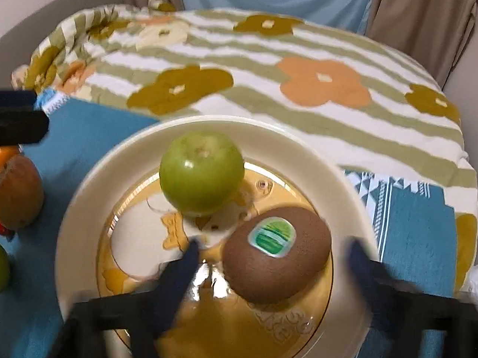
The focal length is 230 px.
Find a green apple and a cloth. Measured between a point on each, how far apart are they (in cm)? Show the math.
Green apple: at (201, 170), depth ≈ 11.9 cm
Cloth: at (414, 17), depth ≈ 75.2 cm
Offset across the image ≈ 111.3 cm
Depth offset = 75.2 - 11.9 = 63.3 cm
Distance = √(offset across the image² + depth offset²) = √(111.3² + 63.3²) = 128.0 cm
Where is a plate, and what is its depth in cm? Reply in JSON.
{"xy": [230, 353], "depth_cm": 10.3}
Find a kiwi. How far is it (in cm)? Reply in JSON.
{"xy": [275, 253], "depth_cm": 10.3}
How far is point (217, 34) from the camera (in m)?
0.77
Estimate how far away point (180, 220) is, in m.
0.15
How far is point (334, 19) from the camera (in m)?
1.05
